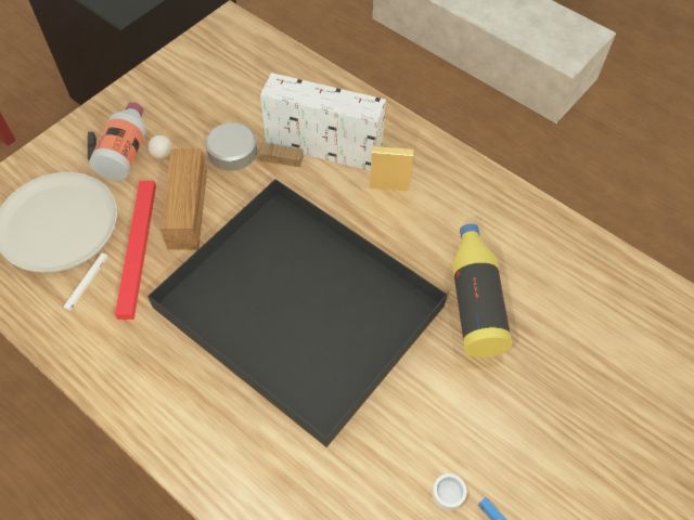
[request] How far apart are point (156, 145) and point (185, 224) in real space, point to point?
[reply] 194 millimetres
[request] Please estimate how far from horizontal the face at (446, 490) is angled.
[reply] 0°
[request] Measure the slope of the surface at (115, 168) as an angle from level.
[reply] 90°
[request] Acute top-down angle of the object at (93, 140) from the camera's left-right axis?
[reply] 80°
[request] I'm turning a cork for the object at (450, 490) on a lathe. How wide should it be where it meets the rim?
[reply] 35 millimetres
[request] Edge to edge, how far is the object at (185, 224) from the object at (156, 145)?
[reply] 29 millimetres
